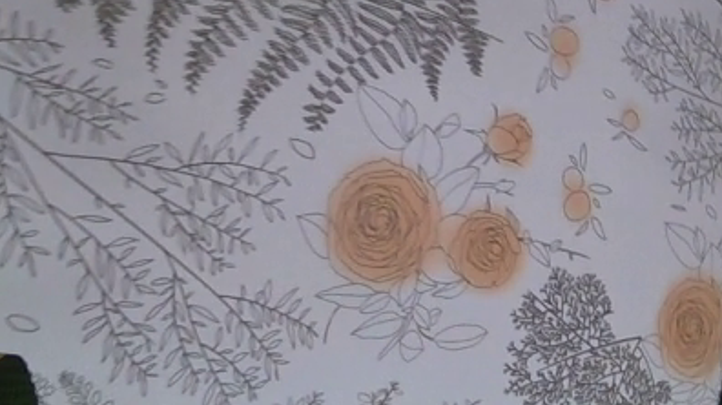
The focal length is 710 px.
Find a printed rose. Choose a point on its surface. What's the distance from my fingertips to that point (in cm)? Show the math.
Where the fingertips would meet: at (377, 381), depth ≈ 9.4 cm
Printed rose: at (383, 210), depth ≈ 23.0 cm
Ahead = object depth − fingertip depth = 23.0 − 9.4 = 13.6 cm
Right of the fingertips ≈ 0.5 cm
Down from the fingertips ≈ -0.6 cm
Total distance = √(ahead² + right² + down²) = √(13.6² + 0.5² + (-0.6)²) = 13.6 cm
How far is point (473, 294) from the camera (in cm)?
24.2
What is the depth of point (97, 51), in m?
0.196
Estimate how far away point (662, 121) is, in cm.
28.5
